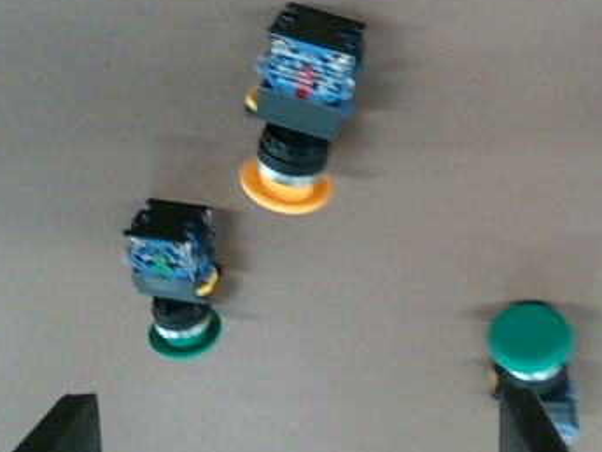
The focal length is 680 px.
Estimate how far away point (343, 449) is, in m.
0.423
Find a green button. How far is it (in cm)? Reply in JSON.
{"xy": [529, 333], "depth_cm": 31.1}
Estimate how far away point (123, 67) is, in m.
0.297
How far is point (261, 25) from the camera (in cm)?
27.3
